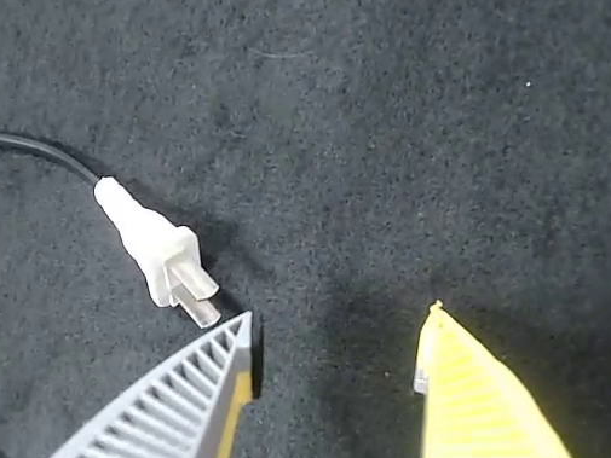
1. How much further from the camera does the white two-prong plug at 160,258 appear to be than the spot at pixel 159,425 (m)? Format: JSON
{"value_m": 0.049}
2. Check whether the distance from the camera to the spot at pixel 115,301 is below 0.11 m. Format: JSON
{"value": false}
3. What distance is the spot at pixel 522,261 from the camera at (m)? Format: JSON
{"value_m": 0.129}
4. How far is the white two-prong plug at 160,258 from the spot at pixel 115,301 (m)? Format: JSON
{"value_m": 0.033}
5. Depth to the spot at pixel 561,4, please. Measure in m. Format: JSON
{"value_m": 0.133}
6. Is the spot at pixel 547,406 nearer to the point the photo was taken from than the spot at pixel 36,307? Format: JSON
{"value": true}
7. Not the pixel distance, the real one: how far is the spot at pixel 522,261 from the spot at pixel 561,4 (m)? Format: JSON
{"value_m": 0.061}
